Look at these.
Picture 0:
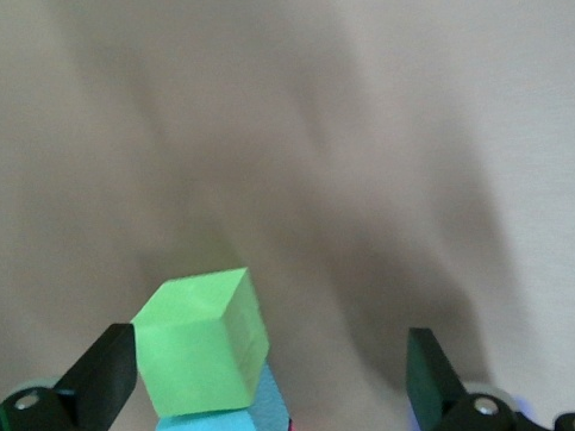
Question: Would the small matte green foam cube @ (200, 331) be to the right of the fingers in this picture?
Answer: No

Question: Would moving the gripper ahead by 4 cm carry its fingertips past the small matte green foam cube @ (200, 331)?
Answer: No

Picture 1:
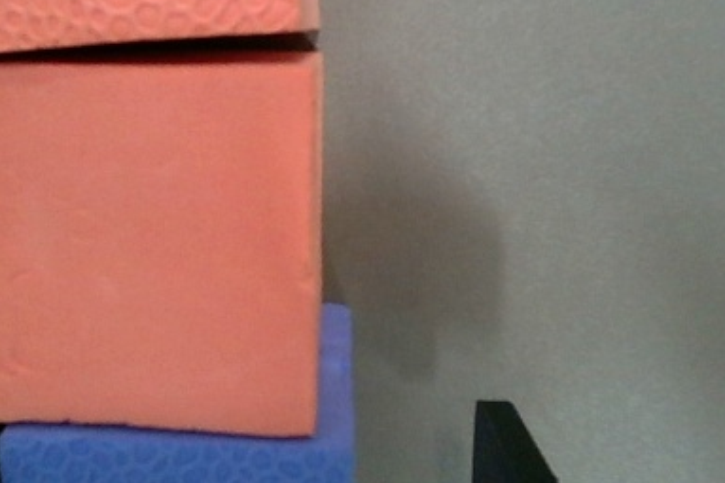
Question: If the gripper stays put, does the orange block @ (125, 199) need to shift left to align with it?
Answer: No

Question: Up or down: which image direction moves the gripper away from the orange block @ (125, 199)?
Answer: down

